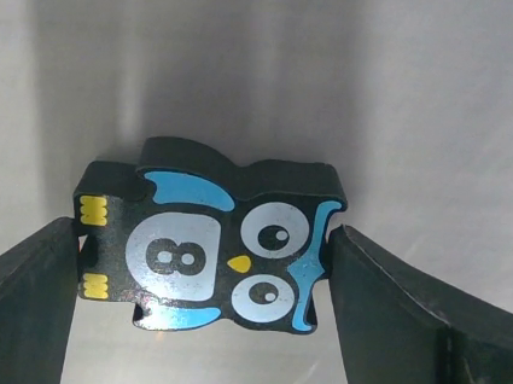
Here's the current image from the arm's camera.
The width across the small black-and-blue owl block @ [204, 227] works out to 6.5 centimeters.
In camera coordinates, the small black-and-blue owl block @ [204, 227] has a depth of 13.1 centimeters.
